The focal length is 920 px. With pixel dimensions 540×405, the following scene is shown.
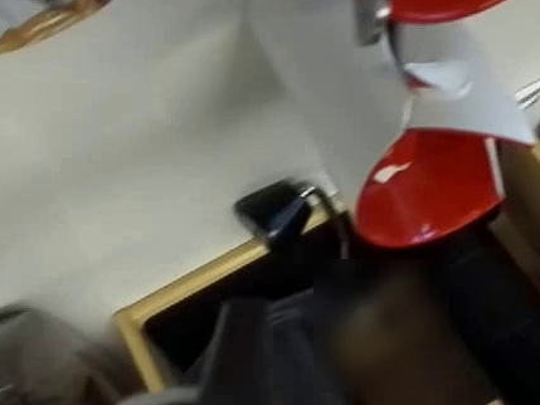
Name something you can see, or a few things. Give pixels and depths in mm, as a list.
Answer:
- silver spoon (375,8): 221 mm

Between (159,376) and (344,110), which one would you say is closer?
(344,110)

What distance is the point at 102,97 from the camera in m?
0.384

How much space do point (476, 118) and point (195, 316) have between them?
253 millimetres

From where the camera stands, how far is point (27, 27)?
0.297 meters

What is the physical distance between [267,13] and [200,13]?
0.026 m

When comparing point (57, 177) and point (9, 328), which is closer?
point (57, 177)

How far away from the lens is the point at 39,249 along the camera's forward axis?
1.451 feet

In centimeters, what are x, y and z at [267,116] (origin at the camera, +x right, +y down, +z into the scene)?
(-0.1, -4.1, 44.1)

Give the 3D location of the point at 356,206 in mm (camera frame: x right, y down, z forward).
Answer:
(31, 2, 325)

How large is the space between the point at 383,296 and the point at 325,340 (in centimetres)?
4.2

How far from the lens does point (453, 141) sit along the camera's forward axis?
0.363 m

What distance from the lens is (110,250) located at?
46.6 cm

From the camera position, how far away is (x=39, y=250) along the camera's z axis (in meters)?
0.442

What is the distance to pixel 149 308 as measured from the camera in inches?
19.85

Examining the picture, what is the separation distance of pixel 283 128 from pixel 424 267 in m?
0.126

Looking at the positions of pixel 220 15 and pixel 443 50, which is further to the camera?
pixel 220 15

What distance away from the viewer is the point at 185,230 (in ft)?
1.579
